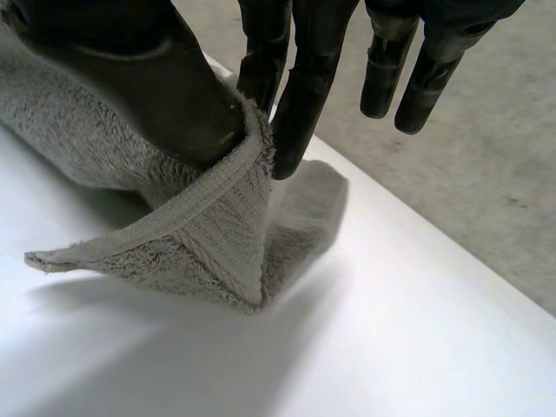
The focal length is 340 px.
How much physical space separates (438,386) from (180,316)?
17.9cm

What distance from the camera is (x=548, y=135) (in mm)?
505

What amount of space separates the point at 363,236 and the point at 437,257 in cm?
14.9

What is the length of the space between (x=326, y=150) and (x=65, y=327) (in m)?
0.54

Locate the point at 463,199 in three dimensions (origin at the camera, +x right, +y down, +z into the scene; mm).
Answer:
(318, -11, 574)

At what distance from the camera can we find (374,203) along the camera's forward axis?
0.51 m

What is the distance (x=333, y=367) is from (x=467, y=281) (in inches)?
13.11

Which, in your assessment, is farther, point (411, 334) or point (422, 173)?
point (422, 173)

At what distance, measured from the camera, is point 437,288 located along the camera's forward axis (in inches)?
14.26

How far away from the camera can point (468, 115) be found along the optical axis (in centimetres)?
54.9

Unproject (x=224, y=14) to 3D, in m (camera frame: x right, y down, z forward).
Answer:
(-0.109, -0.413, 0.733)

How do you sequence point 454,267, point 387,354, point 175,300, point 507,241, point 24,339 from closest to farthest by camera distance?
point 24,339 → point 175,300 → point 387,354 → point 454,267 → point 507,241

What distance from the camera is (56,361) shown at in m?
0.13

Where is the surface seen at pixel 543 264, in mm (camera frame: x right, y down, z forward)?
(424, 93, 535)

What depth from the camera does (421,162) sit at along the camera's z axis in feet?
1.95

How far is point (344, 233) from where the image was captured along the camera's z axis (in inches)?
13.84

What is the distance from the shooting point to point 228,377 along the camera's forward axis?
15.5 cm

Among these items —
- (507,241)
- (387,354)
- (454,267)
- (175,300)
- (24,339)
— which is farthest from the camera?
(507,241)

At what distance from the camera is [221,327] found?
0.572ft

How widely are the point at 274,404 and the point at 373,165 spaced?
54.1 cm

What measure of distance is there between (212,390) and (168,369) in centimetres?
2.1

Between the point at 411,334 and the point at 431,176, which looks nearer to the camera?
the point at 411,334
